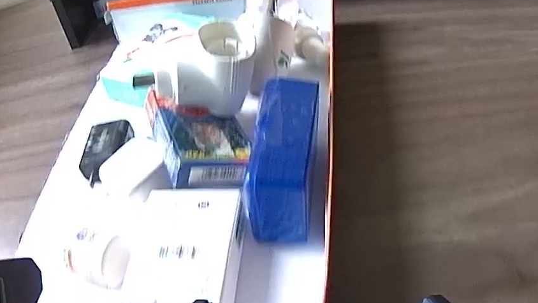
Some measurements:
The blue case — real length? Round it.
It's 10 centimetres long.

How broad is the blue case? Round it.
3 centimetres or so.

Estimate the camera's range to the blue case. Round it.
Depth: 25 centimetres.

